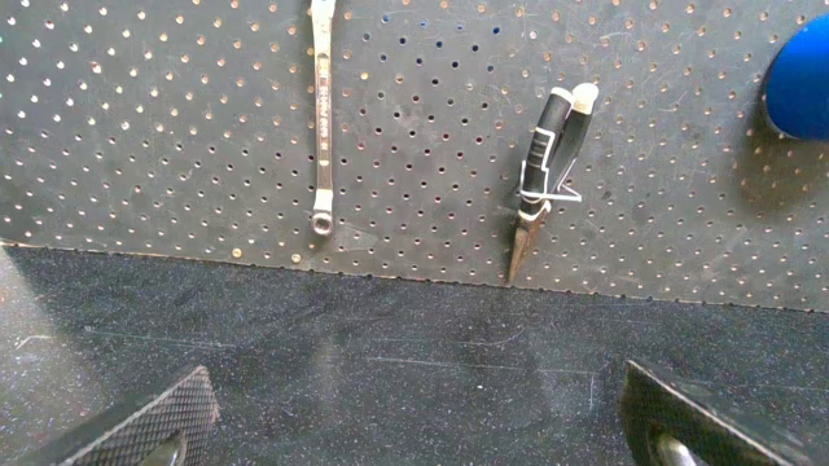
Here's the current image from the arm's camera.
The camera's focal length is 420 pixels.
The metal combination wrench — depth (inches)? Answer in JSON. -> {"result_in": 14.1}
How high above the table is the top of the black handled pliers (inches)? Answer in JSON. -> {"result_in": 6.9}
